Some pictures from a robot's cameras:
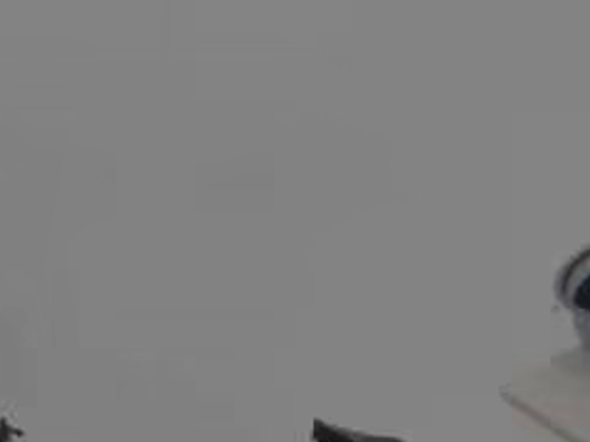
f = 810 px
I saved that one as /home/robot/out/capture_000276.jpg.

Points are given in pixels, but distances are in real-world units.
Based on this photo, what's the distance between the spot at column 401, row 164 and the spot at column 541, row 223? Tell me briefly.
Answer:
Roughly 119 mm.
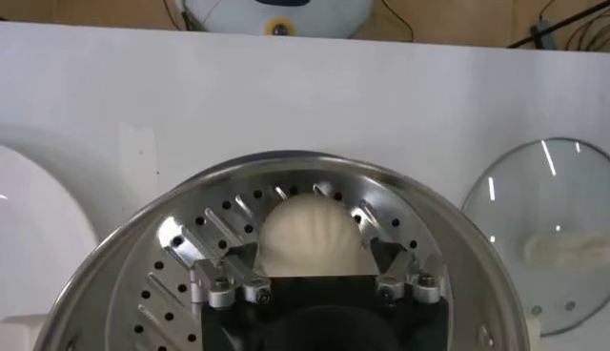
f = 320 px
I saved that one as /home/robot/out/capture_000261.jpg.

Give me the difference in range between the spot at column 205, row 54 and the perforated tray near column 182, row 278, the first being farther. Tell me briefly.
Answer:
124 mm more distance.
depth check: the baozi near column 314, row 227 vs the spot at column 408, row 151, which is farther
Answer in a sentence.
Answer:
I'd go with the spot at column 408, row 151.
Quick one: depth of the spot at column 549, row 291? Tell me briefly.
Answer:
Roughly 448 mm.
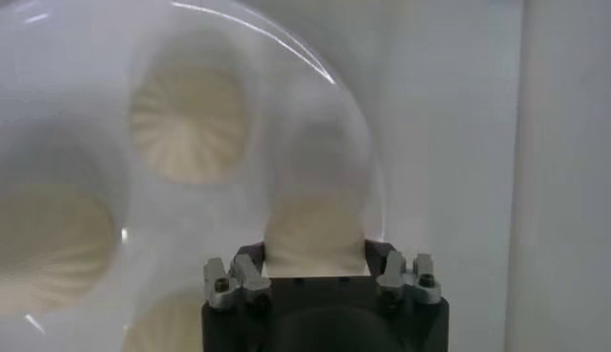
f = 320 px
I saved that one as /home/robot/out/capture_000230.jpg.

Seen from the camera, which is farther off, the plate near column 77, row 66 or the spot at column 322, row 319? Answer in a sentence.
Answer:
The plate near column 77, row 66 is the farther one.
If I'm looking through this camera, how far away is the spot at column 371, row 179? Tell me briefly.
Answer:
262 mm or so.
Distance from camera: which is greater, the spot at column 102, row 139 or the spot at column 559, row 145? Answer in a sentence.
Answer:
I think the spot at column 559, row 145.
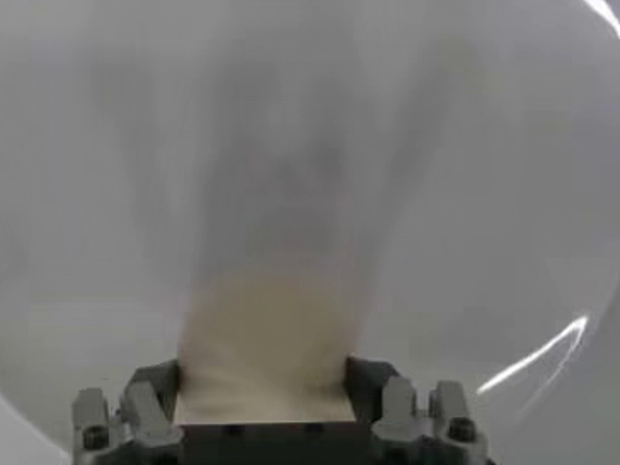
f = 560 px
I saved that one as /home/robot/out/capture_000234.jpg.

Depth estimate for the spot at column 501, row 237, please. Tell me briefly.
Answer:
Roughly 277 mm.
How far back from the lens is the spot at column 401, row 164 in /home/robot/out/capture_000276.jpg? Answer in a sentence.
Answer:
The spot at column 401, row 164 in /home/robot/out/capture_000276.jpg sits about 632 mm away.
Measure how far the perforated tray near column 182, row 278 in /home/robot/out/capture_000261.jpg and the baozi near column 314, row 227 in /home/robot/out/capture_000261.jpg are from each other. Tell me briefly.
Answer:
Around 108 mm.
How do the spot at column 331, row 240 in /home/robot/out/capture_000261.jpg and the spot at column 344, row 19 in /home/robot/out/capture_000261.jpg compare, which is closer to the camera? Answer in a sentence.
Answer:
It's the spot at column 331, row 240 in /home/robot/out/capture_000261.jpg.
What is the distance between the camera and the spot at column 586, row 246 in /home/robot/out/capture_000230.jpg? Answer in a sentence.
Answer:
I'd estimate 276 mm.
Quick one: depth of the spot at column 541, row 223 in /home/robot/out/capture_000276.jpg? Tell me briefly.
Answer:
Approximately 663 mm.
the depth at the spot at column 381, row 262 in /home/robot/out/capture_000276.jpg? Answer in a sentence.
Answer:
The spot at column 381, row 262 in /home/robot/out/capture_000276.jpg sits about 638 mm away.
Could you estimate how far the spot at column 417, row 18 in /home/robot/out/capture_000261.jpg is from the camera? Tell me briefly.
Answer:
Roughly 1134 mm from the viewpoint.
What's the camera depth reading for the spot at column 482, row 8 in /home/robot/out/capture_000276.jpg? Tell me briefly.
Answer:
Estimated at 632 mm.
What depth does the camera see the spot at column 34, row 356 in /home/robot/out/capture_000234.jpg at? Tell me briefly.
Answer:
Depth: 230 mm.
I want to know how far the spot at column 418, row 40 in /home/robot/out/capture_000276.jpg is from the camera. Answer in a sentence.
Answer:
Its depth is about 624 mm.
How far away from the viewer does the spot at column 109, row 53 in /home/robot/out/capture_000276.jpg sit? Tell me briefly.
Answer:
About 572 mm.
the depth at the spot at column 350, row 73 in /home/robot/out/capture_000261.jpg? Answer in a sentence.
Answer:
It's 390 mm away.
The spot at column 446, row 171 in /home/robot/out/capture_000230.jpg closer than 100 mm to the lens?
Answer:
No.
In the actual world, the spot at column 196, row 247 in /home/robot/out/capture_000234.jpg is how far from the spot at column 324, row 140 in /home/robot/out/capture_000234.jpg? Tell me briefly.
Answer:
About 75 mm, straight-line.
